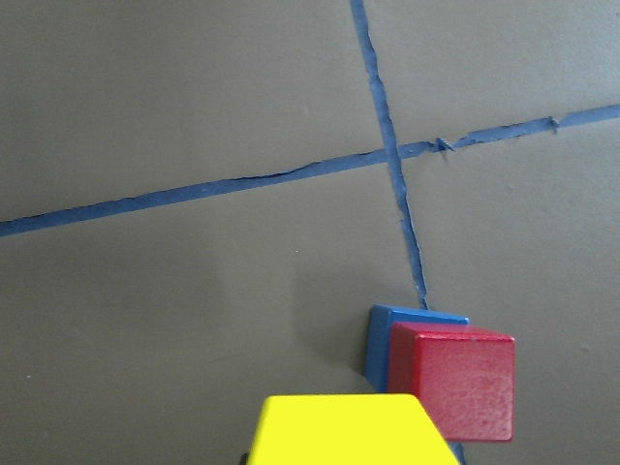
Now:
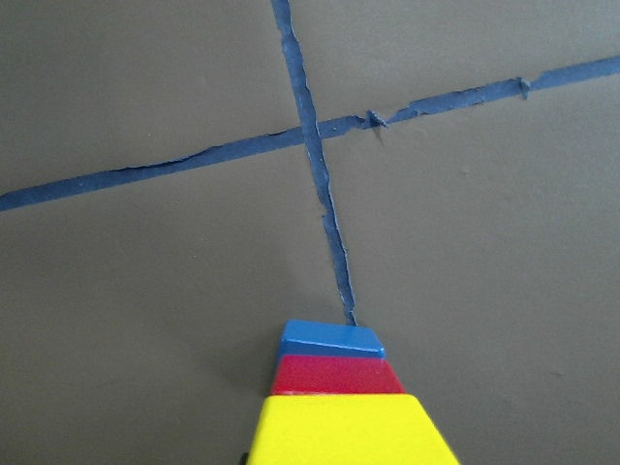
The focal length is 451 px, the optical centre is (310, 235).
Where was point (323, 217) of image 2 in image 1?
[401, 221]
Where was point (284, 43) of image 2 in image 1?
[371, 83]
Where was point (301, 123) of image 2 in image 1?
[385, 146]
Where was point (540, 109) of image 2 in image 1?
[566, 142]
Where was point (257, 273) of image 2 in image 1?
[348, 266]
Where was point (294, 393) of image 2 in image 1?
[436, 337]
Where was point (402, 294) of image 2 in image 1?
[464, 284]
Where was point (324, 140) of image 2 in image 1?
[402, 160]
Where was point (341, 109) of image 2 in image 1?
[416, 136]
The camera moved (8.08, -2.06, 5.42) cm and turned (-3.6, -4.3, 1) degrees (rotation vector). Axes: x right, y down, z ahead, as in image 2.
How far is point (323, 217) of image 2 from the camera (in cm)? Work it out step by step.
Match in image 1: (401, 221)
Lens distortion: small
Corrected for the turn = (401, 221) rotated by (3.6, 4.3, -1) degrees = (437, 190)
Parallax in x = 437 - 323 = 114 px
Pixels from centre = 437 - 310 = 127 px
Depth = (focal length * move right - pixels from centre * move ahead) / parallax = (451 * 8.08 - 127 * 5.42) / 114 = (3644.08 - 688.34) / 114 = 2955.74 / 114 = 25.9 cm
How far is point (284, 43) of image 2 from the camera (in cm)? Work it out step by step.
Match in image 1: (371, 83)
Lens distortion: small
Corrected for the turn = (371, 83) rotated by (3.6, 4.3, -1) degrees = (405, 47)
Parallax in x = 405 - 284 = 121 px
Pixels from centre = 405 - 310 = 95 px
Depth = (focal length * move right - pixels from centre * move ahead) / parallax = (451 * 8.08 - 95 * 5.42) / 121 = (3644.08 - 514.9) / 121 = 3129.18 / 121 = 25.9 cm
